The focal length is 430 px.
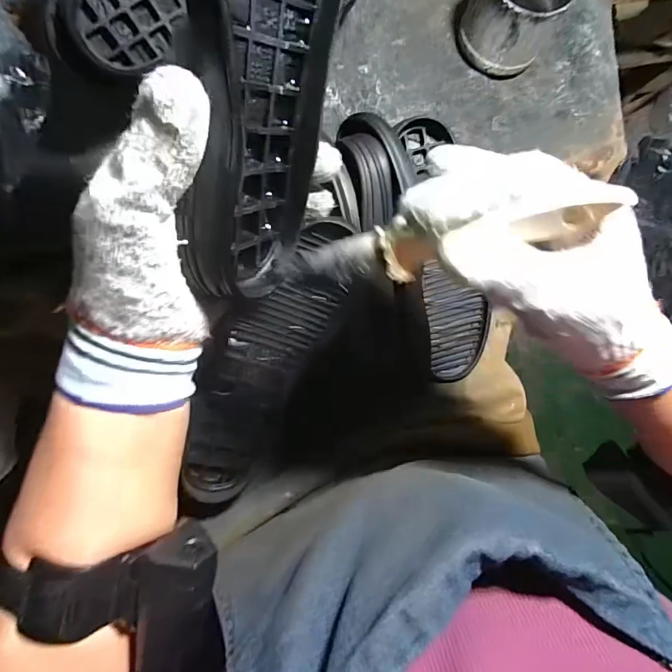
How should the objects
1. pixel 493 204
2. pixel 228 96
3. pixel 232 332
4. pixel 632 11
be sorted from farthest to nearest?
pixel 632 11 > pixel 232 332 > pixel 493 204 > pixel 228 96

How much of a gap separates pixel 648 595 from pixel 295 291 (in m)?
0.302

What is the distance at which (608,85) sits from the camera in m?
0.467

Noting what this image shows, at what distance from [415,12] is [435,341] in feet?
1.231

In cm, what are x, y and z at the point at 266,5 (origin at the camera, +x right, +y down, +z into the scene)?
(-3.0, -14.3, 17.8)

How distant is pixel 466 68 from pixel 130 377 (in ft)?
1.525

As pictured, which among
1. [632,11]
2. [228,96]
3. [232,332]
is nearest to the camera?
[228,96]

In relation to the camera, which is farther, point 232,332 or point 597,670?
point 232,332

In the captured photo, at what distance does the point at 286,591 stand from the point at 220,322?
0.204 metres

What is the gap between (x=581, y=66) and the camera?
0.463m

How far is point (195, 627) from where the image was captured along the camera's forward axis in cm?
24.6

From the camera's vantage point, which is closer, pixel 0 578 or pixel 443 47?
pixel 0 578

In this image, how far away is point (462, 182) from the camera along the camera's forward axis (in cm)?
19.8

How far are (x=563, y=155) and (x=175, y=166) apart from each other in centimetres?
43.9

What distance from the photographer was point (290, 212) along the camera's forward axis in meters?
0.250

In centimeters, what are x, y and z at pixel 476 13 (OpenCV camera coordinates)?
(14.1, -32.6, 40.7)

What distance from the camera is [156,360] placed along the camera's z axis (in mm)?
231

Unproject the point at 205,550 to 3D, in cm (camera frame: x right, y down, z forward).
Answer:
(-6.7, 11.0, 23.8)

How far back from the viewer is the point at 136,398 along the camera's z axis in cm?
23.6

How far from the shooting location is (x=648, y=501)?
1.028 ft

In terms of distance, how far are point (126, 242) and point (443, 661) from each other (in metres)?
0.219

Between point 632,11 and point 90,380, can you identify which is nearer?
point 90,380

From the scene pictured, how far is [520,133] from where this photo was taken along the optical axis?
1.491 feet
